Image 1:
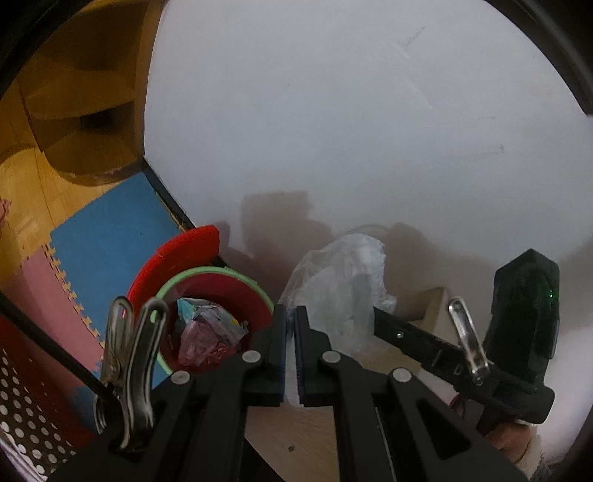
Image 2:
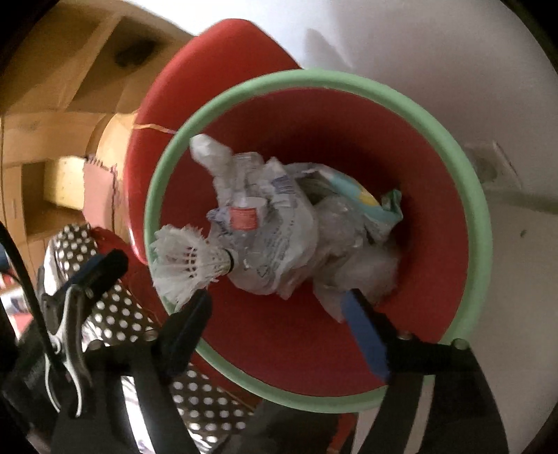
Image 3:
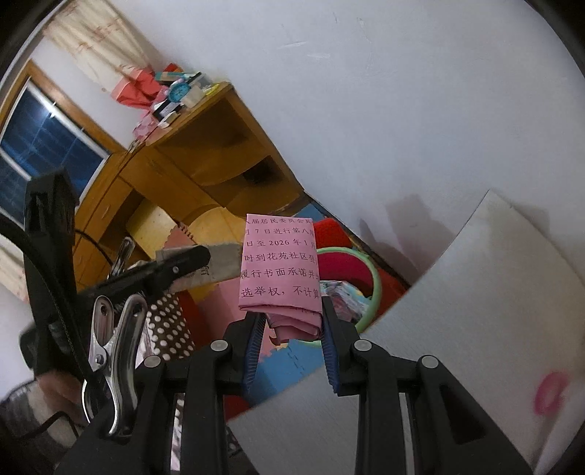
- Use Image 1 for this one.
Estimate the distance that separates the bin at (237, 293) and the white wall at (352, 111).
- 0.406 m
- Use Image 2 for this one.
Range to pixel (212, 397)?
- Roughly 0.507 m from the viewpoint.
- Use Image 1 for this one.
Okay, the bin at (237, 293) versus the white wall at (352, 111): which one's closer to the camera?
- The white wall is nearer the lens.
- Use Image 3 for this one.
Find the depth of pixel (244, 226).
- The camera is 1.431 m from pixel (244, 226).
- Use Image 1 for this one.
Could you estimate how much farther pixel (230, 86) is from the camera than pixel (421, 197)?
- My estimate is 0.062 m.
